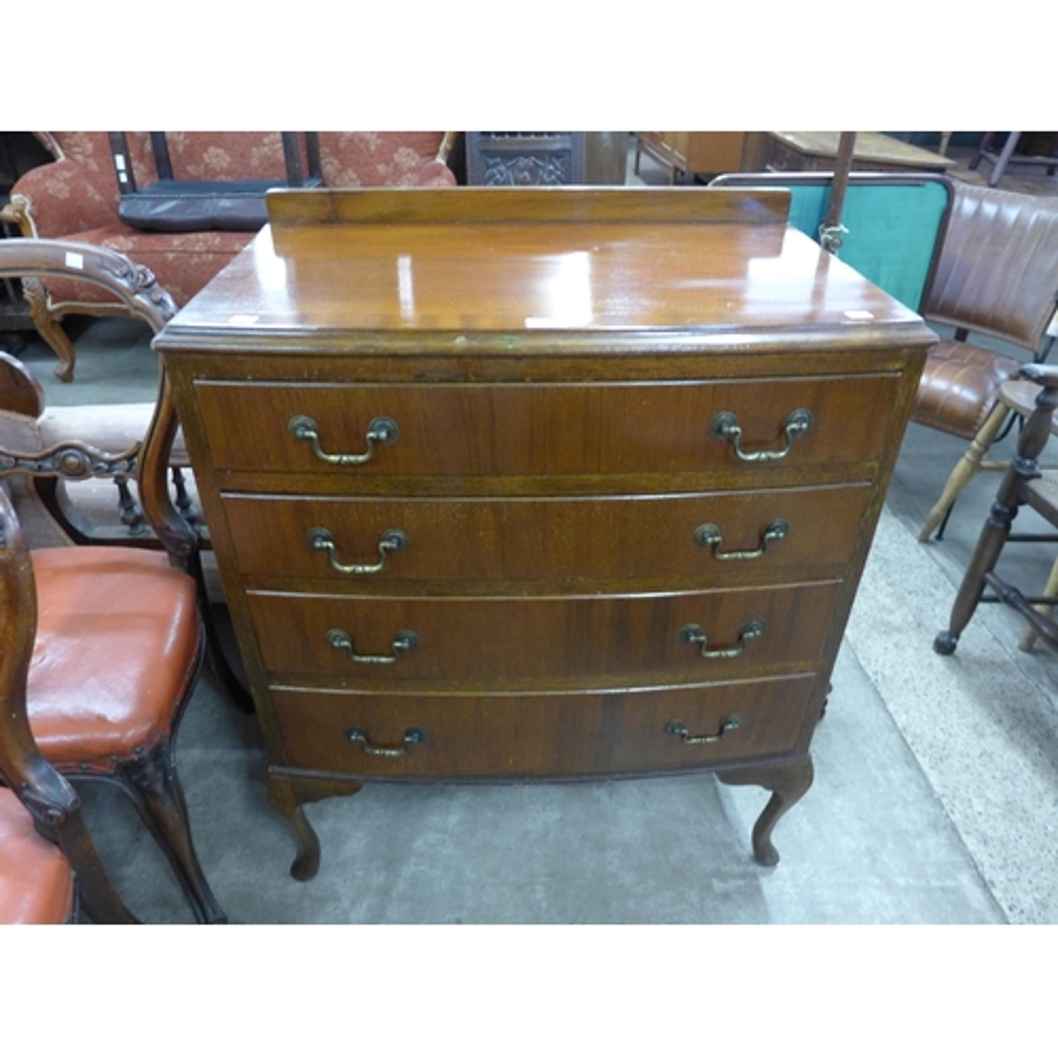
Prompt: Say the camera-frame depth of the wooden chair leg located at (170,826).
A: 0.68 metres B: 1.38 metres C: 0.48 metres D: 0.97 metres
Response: B

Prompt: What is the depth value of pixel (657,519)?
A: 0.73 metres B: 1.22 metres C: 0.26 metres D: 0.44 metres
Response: B

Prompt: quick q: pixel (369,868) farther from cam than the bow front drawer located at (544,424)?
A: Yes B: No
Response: A

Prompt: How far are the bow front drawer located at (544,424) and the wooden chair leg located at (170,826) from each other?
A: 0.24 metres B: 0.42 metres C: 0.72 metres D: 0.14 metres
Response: C

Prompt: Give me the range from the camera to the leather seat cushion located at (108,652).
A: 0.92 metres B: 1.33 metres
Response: B

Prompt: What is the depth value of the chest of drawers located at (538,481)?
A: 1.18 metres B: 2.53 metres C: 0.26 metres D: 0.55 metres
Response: A

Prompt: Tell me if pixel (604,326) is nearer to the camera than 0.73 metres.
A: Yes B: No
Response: B

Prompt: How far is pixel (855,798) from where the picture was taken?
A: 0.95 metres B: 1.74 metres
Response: B

